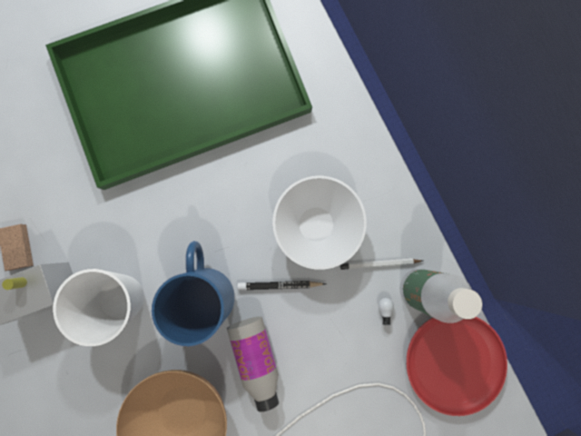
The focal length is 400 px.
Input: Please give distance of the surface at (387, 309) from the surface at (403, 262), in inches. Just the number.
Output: 2.7
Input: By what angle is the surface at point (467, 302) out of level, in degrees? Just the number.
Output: 0
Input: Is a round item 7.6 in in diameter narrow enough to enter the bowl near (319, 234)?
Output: no
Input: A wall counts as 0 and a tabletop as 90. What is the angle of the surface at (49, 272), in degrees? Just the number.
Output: 0
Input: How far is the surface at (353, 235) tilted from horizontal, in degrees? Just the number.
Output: 59
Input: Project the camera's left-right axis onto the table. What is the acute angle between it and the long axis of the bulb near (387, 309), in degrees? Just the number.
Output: 89
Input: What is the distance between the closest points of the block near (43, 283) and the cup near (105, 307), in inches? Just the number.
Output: 0.5
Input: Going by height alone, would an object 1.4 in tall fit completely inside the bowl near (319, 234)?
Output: yes
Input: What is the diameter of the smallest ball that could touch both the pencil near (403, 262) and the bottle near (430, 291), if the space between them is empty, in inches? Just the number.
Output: 0.3
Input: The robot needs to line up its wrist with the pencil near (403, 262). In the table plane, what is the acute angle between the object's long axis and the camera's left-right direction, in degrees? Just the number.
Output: 4
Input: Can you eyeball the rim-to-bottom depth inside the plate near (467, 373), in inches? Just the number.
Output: 0.5
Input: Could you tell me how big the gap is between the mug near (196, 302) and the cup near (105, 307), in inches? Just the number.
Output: 1.2
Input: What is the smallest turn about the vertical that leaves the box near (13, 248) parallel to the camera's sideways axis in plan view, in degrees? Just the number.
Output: 78
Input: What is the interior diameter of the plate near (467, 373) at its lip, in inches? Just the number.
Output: 5.1
